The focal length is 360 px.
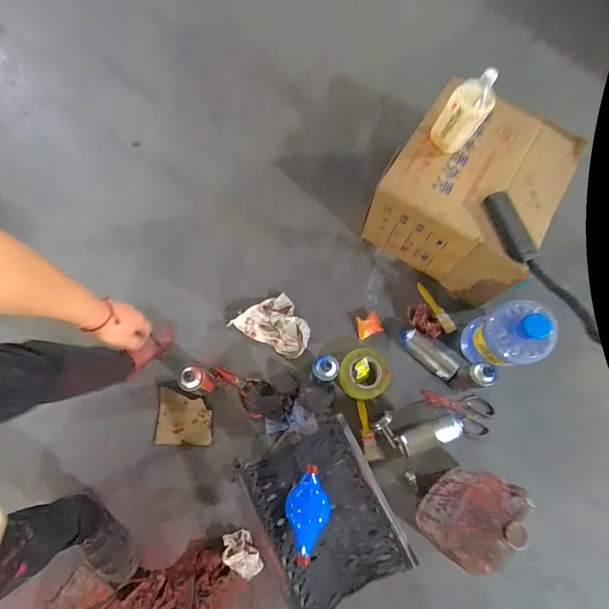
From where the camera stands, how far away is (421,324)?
3.550ft

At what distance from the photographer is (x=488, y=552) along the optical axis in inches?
27.14

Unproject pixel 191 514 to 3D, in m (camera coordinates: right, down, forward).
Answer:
(-0.293, 0.543, 0.943)

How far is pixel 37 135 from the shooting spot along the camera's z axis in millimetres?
1589

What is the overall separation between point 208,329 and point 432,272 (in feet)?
2.358

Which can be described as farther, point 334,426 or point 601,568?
point 601,568

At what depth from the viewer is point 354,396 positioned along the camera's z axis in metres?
1.017

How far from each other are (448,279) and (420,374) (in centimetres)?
30.5

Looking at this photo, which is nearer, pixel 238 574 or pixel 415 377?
pixel 238 574

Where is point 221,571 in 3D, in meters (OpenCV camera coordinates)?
(-0.198, 0.640, 0.874)

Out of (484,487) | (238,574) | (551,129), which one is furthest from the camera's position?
(551,129)

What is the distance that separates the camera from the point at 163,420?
1.014 metres

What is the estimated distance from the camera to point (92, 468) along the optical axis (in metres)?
0.975

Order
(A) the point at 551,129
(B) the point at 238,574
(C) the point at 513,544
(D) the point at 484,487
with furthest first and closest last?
(A) the point at 551,129 > (B) the point at 238,574 > (D) the point at 484,487 > (C) the point at 513,544

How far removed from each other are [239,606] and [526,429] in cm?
92.0

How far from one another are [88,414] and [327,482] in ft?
2.275

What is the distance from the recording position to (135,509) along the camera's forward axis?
94.8cm

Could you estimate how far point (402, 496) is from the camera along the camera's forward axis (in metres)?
0.969

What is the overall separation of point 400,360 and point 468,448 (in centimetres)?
31.5

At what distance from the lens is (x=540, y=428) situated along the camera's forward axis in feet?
3.605

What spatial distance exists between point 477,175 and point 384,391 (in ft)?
2.102

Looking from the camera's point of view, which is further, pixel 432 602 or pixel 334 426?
pixel 432 602

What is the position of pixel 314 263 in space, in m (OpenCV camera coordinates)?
(0.034, -0.133, 1.191)
